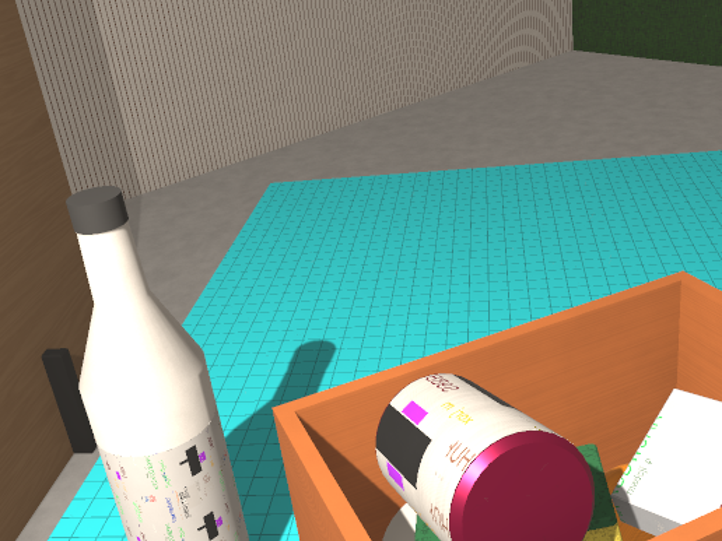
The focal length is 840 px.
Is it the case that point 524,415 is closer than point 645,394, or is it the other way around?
point 524,415

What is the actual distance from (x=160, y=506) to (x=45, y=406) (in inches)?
50.85

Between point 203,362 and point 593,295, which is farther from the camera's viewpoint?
point 593,295

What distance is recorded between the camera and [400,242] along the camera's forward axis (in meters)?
1.096

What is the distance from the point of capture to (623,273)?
3.098 feet

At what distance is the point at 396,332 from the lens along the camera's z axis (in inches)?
35.11

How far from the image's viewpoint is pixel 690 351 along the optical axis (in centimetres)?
58.0

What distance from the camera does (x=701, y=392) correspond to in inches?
22.87

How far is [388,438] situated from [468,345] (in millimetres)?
105

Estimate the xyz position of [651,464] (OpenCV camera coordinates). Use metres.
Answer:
(0.161, 0.108, 0.464)

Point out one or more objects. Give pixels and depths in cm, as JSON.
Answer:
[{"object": "can", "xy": [486, 478], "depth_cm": 36.7}, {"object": "box", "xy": [700, 462], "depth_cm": 45.3}, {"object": "bottle", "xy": [156, 421], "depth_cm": 49.5}]

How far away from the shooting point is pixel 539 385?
1.820 feet

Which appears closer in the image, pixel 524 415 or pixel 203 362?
pixel 524 415

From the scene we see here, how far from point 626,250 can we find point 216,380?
0.500 metres

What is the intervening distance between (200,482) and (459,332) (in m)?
0.409

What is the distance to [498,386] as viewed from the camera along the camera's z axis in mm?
542

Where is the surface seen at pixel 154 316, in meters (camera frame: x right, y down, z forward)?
(-0.120, 0.027, 0.496)

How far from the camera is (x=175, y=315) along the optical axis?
2.322 m
